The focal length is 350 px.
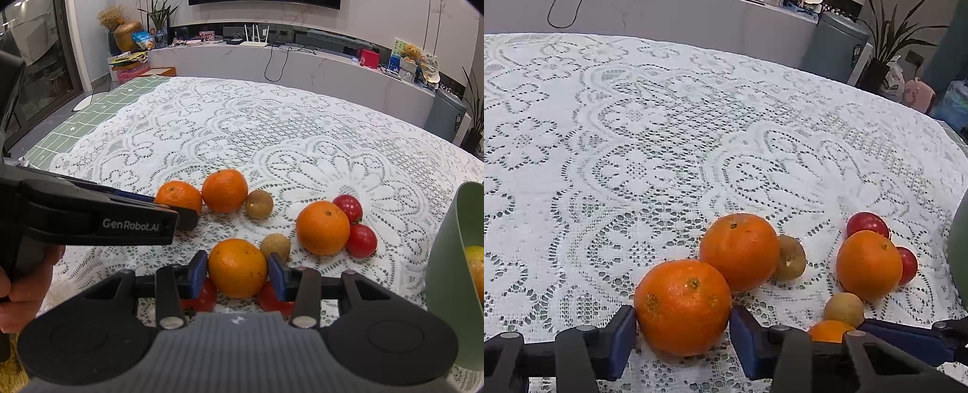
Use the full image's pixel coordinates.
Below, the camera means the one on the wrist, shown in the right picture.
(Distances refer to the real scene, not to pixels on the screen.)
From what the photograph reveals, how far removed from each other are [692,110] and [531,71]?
182 mm

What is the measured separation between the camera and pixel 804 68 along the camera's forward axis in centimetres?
168.9

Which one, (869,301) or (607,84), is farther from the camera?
(607,84)

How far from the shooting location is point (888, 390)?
62 millimetres

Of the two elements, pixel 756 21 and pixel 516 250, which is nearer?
pixel 516 250

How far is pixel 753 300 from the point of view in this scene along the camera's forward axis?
198mm

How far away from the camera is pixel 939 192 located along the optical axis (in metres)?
0.394

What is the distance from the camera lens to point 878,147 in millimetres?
418

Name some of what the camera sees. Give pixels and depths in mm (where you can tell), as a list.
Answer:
- orange [683, 305]: 135 mm
- white lace tablecloth [545, 153]

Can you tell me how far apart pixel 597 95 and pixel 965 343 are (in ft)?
1.132

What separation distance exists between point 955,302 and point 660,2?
1.583 metres

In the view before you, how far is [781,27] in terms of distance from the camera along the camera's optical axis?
1599mm

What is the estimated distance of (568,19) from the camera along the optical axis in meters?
1.332

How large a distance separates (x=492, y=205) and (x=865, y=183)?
0.327 m

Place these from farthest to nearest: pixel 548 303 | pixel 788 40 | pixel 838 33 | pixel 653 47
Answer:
pixel 788 40
pixel 838 33
pixel 653 47
pixel 548 303

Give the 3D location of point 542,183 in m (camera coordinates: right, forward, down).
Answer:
(-0.122, 0.211, -0.011)

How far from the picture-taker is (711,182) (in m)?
0.263

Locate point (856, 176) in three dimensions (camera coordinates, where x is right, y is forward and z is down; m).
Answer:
(0.136, 0.341, -0.023)
